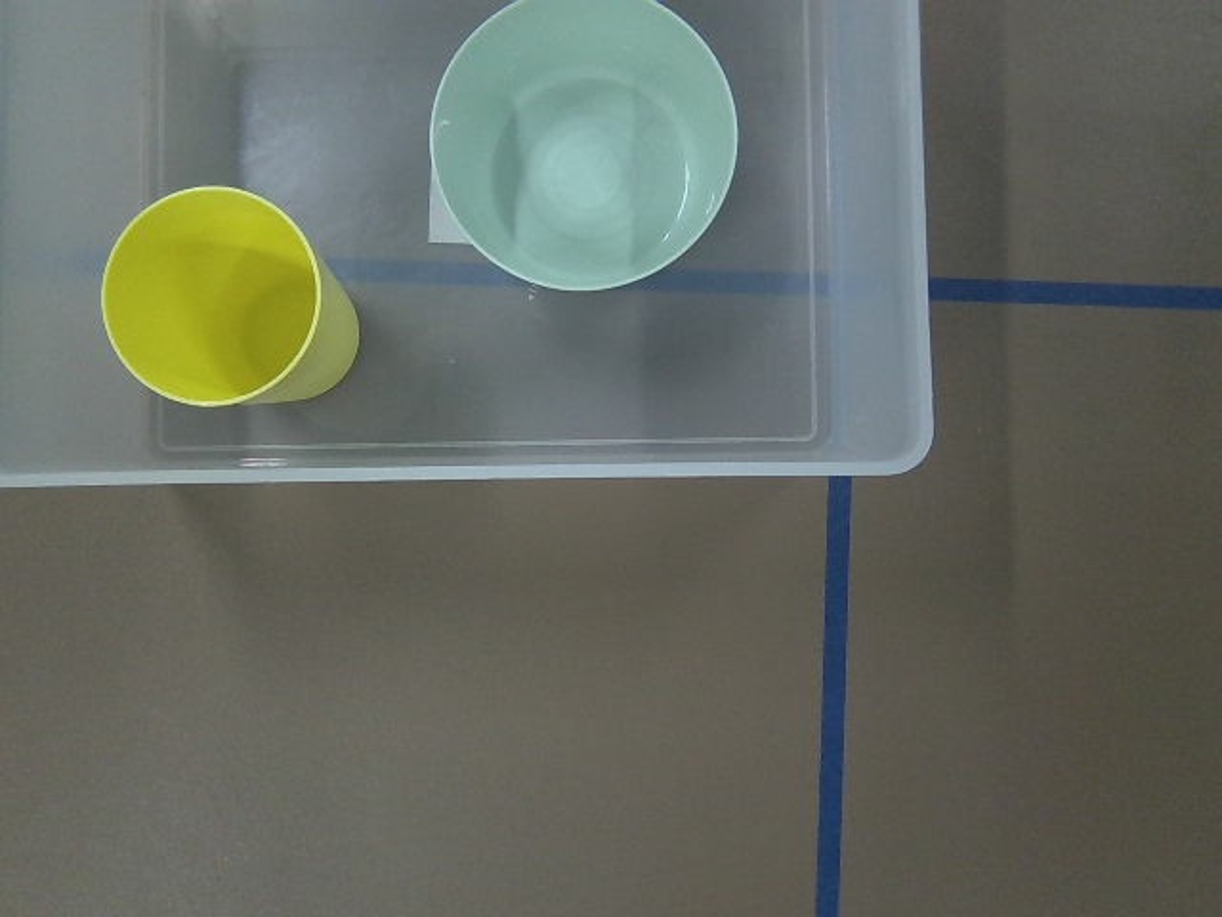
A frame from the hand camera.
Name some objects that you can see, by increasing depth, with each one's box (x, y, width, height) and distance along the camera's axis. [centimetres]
- yellow cup: [101, 187, 258, 220]; 35.6 cm
- clear plastic bin: [0, 0, 932, 485]; 38.5 cm
- light green bowl: [432, 0, 305, 290]; 38.7 cm

